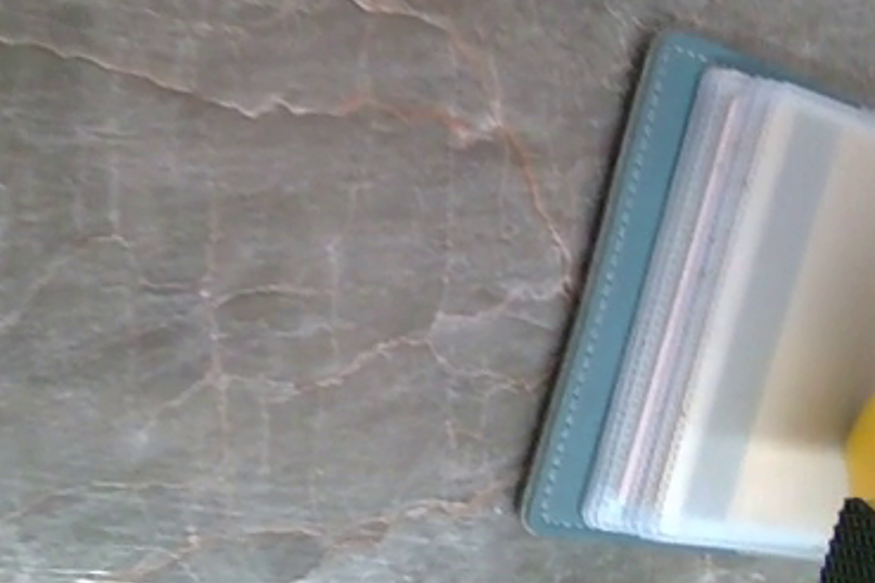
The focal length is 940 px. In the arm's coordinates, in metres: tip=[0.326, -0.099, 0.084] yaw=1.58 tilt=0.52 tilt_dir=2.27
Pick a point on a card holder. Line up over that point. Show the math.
Card holder: pixel (752, 337)
Spot straight below the gripper: (200, 351)
Offset right in the image ≈ 0.112 m
Offset up in the image ≈ -0.009 m
Image right, in the arm's axes = (cos(yaw), sin(yaw)) = (cos(1.58), sin(1.58)) = (-0.009, 1.000)
Image up, in the arm's axes = (-sin(yaw), cos(yaw)) = (-1.000, -0.009)
Move = offset right · image right + offset up · image up = 0.112 · (-0.009, 1.000) + (-0.009) · (-1.000, -0.009) = (0.008, 0.112) m
Target = tip + move = (0.326, -0.099) + (0.008, 0.112) = (0.334, 0.013) m
Length of the move = √(0.008² + 0.112²) = 0.112 m
Already lined up (within 0.02 m)? 0.112 ≥ 0.02, so no
